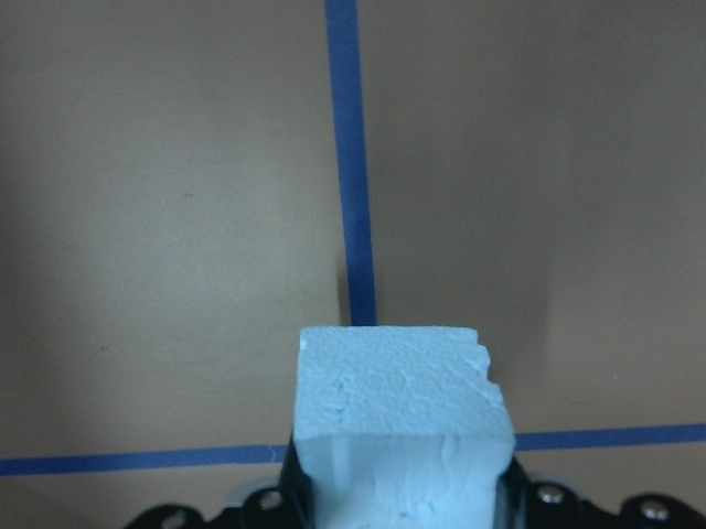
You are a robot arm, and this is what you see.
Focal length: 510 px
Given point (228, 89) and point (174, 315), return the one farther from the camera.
Point (174, 315) is deeper.

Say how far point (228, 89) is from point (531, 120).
Around 10.2cm.

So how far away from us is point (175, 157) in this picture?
About 17.8cm.

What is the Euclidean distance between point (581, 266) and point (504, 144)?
Roughly 5.6cm in a straight line.

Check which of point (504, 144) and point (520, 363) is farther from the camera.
Point (520, 363) is deeper.

